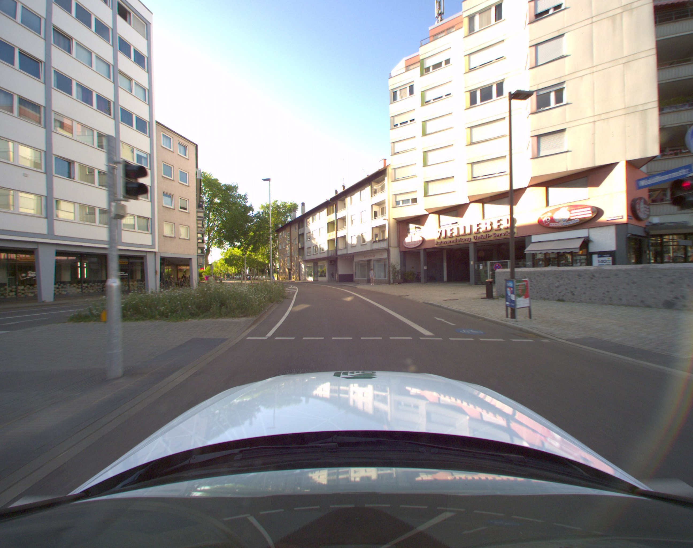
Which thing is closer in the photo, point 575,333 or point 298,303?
point 575,333

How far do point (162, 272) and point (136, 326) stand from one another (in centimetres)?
2309

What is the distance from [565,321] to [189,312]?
12.3m

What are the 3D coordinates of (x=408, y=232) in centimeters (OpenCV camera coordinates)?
(625, -428, 2844)

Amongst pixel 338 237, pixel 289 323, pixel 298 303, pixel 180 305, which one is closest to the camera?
pixel 289 323

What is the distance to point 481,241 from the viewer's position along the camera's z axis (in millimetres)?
21112

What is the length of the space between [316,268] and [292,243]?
12799 mm

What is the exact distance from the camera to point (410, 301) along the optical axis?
14.9 meters

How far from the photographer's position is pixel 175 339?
22.0 feet

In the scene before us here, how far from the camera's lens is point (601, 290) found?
962 centimetres

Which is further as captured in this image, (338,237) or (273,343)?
(338,237)

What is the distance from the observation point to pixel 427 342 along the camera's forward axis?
6397 mm

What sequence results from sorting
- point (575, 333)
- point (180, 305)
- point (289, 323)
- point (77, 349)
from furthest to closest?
point (180, 305) > point (289, 323) > point (575, 333) > point (77, 349)

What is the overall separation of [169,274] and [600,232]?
41295mm

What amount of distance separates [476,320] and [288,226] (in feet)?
177

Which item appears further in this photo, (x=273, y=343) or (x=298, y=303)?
(x=298, y=303)

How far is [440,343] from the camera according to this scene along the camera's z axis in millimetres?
6292

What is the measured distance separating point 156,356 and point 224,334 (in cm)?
194

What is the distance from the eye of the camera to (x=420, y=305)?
1336cm

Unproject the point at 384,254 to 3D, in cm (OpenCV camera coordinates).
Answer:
(379, -207, 2972)

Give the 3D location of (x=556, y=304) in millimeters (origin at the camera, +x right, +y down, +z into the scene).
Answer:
(8428, 1287, 10650)

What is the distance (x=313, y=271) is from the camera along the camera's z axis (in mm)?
47901

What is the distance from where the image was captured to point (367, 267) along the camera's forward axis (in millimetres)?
36296
